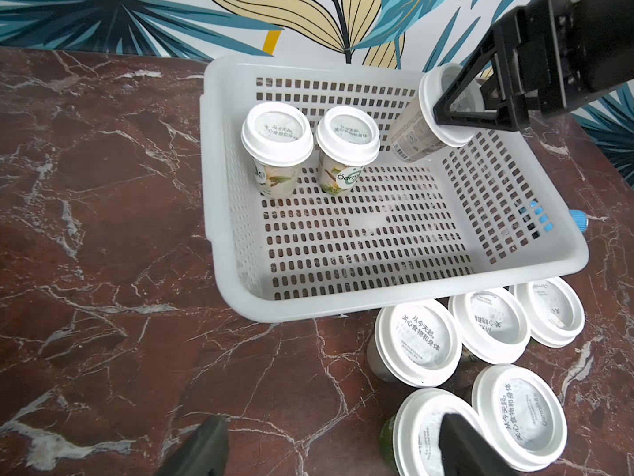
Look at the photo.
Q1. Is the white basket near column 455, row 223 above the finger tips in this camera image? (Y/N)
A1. Y

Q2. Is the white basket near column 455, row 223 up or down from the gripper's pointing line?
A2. down

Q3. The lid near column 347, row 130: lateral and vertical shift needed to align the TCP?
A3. 1.6 cm to the right; 5.8 cm up

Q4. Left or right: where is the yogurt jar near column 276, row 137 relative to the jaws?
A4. left

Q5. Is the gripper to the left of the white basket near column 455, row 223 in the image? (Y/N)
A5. Y

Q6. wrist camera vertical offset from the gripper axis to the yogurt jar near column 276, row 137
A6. 5.4 cm up

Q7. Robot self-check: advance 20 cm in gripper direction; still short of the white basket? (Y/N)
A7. Y

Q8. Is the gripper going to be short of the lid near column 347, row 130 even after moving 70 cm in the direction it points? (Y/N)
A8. N

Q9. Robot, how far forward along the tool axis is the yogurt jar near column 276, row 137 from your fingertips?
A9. 26.7 cm

